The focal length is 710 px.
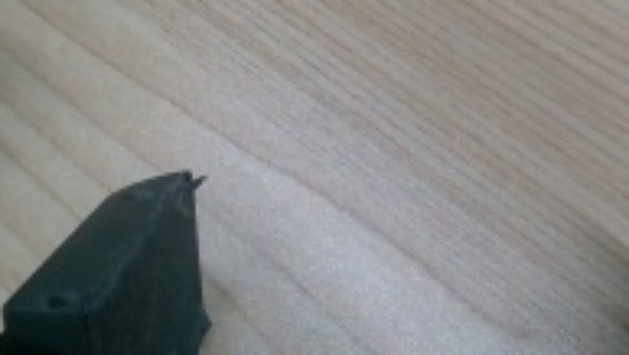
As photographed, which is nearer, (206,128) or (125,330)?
(125,330)

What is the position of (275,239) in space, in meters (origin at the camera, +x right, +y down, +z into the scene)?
(-0.006, 0.010, 0.112)

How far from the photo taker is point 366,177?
11.6 centimetres

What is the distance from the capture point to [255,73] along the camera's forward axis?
0.129m

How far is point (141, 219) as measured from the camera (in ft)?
0.247

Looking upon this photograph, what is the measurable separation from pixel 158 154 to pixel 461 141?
0.051 meters

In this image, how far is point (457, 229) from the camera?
0.362 feet

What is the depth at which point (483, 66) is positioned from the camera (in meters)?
0.126

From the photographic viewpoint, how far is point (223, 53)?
0.432ft

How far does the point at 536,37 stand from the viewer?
129mm

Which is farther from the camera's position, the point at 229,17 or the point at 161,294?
the point at 229,17

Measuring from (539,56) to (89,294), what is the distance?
94mm

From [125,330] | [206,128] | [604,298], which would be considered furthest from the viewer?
[206,128]

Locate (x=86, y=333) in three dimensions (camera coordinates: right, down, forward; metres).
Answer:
(-0.019, 0.013, 0.060)

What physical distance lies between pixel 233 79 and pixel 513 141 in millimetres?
50

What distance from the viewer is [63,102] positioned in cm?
12.8

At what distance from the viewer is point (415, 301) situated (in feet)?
0.345

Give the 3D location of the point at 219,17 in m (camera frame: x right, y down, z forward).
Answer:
(-0.018, -0.030, 0.136)

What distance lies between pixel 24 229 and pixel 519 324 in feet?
0.257

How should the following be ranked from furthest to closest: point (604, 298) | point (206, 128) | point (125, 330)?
1. point (206, 128)
2. point (604, 298)
3. point (125, 330)

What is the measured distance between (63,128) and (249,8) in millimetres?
41

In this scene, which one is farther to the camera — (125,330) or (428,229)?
(428,229)

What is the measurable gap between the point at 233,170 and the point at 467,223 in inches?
1.54
